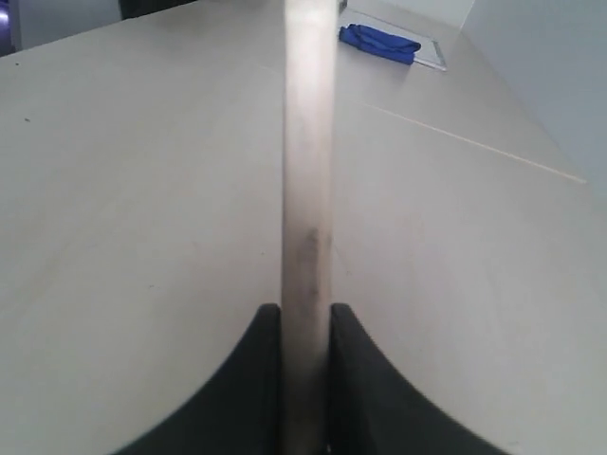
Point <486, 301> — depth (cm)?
About 35.9 cm
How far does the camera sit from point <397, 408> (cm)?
About 7.4 cm
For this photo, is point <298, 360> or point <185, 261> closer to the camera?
Point <298, 360>
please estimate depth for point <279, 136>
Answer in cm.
About 49.9 cm
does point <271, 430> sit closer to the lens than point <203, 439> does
No
